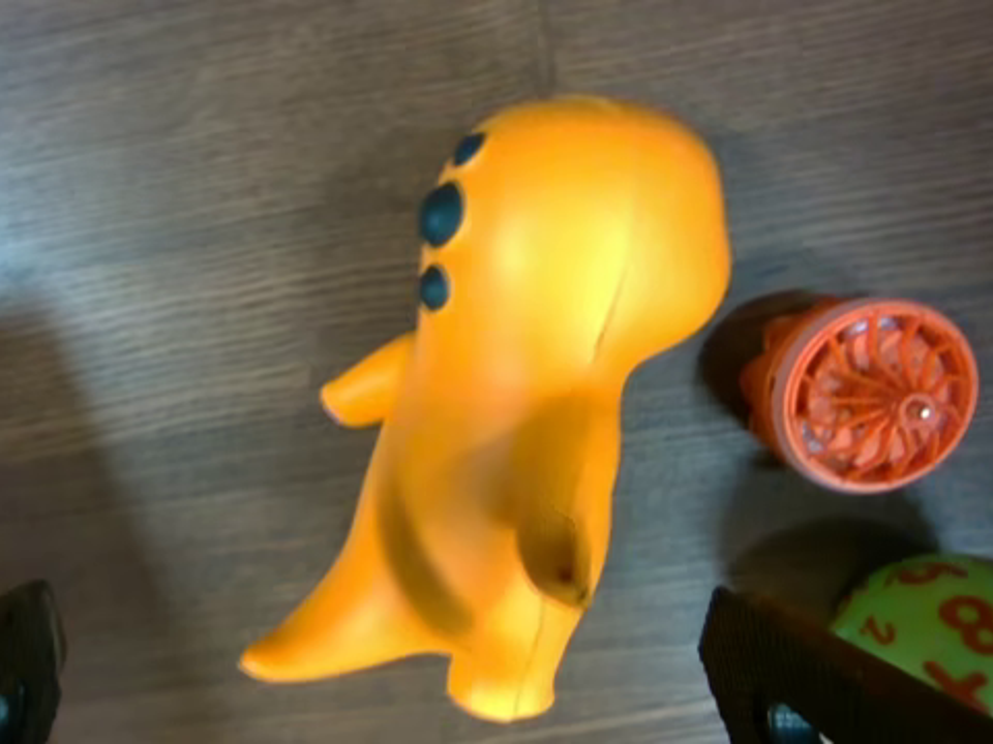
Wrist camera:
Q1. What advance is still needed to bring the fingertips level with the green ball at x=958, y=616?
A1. 4.9 centimeters

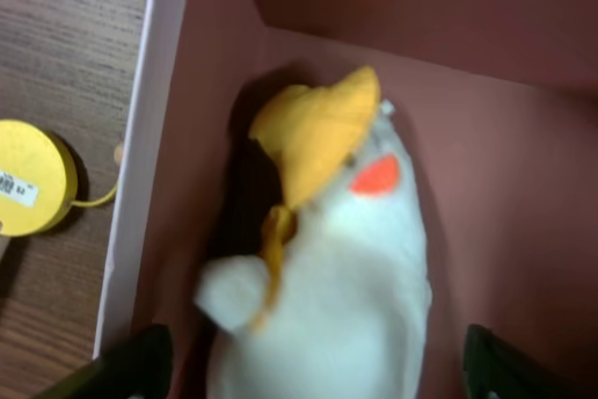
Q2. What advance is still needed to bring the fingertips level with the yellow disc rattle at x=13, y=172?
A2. 8.1 centimeters

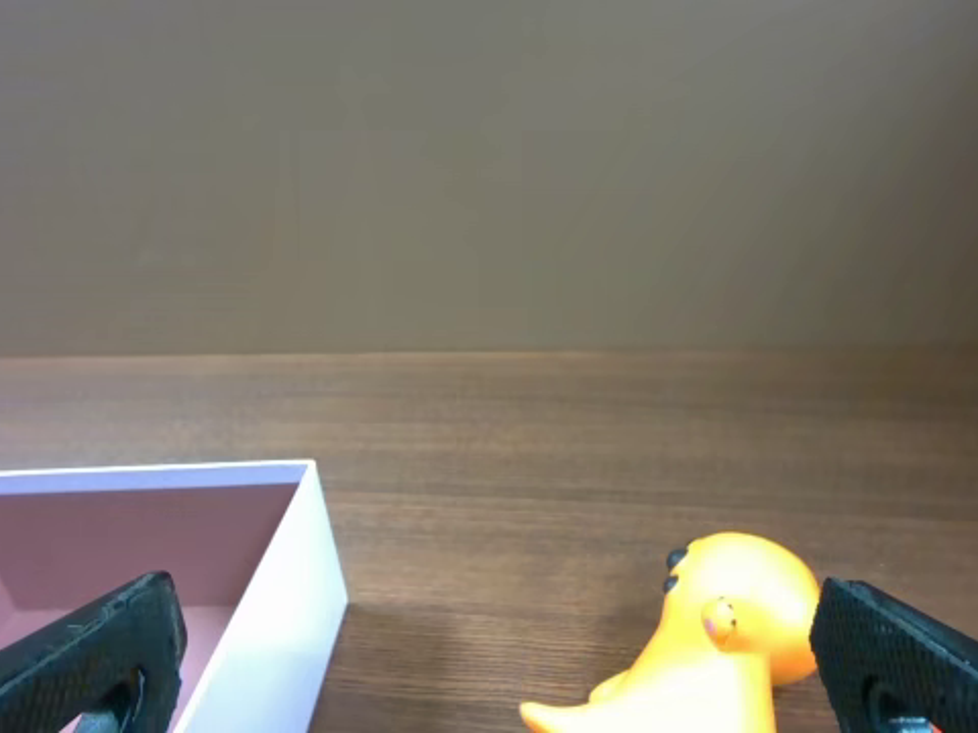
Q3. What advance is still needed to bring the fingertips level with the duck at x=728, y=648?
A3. 10.2 centimeters

